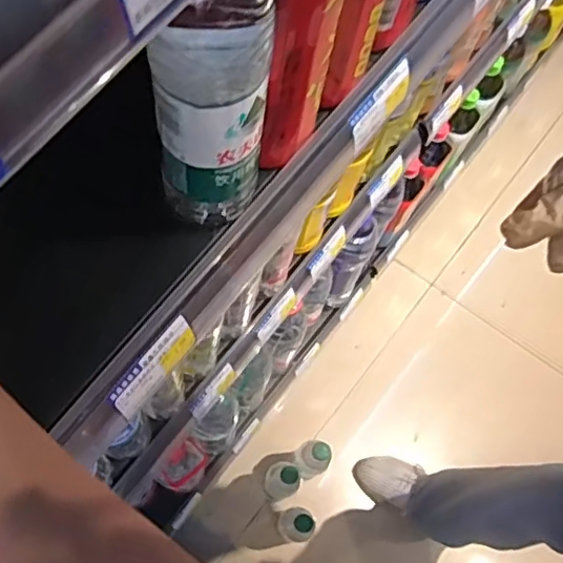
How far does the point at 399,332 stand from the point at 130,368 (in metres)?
1.035

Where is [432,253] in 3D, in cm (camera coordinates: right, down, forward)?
(35.2, -5.3, 157.5)

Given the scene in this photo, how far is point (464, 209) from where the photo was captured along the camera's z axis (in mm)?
1726

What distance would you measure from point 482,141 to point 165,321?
1.161 metres

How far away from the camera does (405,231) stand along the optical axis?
1306 millimetres

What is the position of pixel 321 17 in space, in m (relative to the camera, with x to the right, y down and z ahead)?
(0.017, -0.138, 0.354)

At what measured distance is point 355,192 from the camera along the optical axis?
82.4cm

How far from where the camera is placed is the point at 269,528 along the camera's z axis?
1.180m

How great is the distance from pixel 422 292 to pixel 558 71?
72.1 centimetres

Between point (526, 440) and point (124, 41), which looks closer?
point (124, 41)

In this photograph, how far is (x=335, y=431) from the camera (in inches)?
49.15

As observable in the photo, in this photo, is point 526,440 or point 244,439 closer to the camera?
point 244,439

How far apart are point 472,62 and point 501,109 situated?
0.538 metres

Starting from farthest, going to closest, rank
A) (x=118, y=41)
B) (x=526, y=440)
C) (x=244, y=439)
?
(x=526, y=440) → (x=244, y=439) → (x=118, y=41)

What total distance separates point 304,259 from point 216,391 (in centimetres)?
19.8

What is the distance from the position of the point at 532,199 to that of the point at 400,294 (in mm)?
1107

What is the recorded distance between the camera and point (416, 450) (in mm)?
1267

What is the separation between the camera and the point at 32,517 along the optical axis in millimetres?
213

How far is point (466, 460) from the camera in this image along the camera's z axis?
4.121ft

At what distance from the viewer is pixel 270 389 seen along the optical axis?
113.6 centimetres

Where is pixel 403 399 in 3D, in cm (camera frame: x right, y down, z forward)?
(24.7, 25.9, 130.6)

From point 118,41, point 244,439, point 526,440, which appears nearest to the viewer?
point 118,41

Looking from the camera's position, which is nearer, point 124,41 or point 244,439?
point 124,41
